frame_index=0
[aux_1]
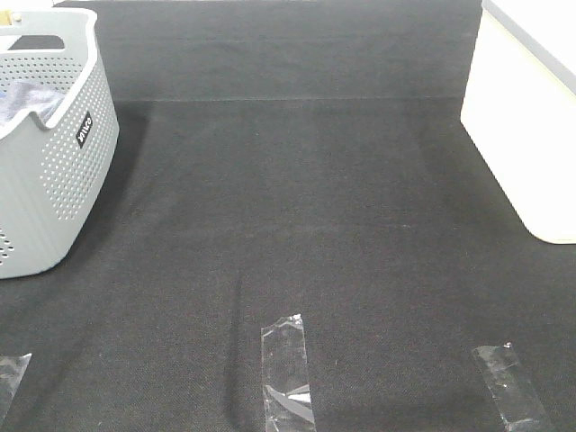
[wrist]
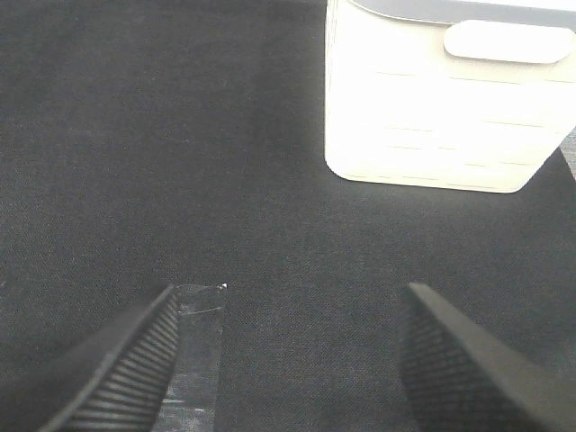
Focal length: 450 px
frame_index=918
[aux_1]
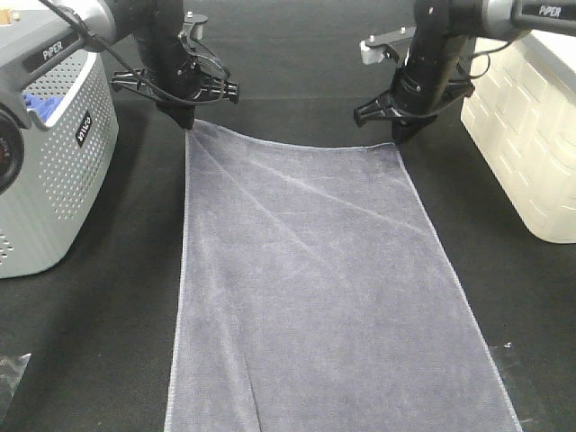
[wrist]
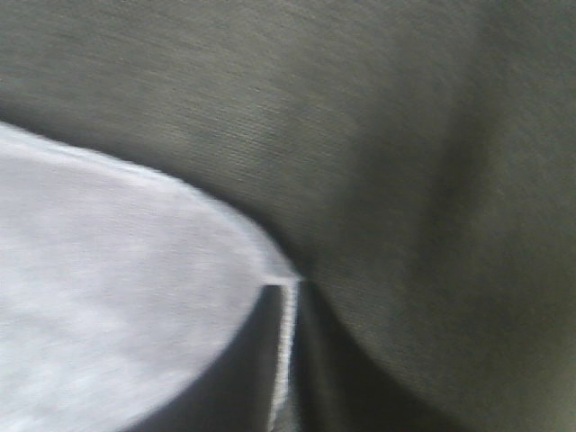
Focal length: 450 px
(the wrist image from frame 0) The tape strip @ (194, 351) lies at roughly 0.363 metres from the camera.
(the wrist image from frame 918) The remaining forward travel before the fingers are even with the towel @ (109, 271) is 0.042 metres.
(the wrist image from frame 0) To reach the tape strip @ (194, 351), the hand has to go left.
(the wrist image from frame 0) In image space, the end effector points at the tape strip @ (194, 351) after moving down.
